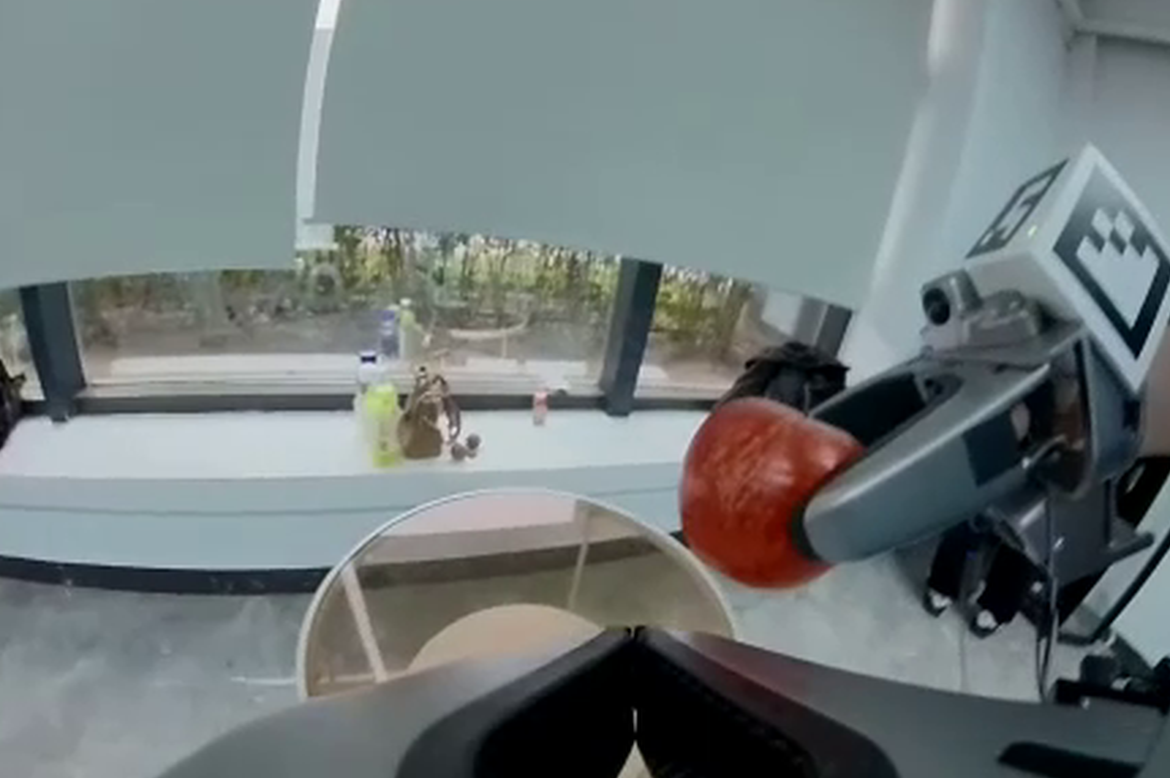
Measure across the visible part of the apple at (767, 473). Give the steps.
Actual size ≈ 7.1 cm
Endpoints: (737, 580), (786, 410)
Size in the image = √((786 − 737)² + (580 − 410)²) = 177 px
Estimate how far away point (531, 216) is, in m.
0.911
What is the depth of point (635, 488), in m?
1.197
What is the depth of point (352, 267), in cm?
93.0
